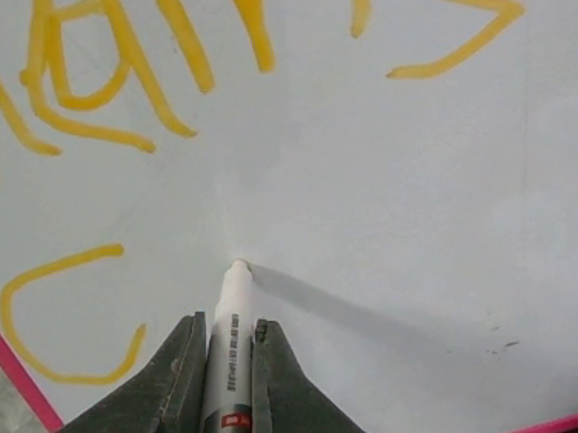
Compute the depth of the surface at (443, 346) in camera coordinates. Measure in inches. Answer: 8.4
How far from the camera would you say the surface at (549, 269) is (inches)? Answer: 8.0
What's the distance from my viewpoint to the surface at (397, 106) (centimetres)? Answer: 17.3
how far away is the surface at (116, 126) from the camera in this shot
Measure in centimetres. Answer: 16.8
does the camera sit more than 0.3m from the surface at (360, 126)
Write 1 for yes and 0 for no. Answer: 0
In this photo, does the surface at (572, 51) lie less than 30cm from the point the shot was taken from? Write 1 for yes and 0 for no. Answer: 1
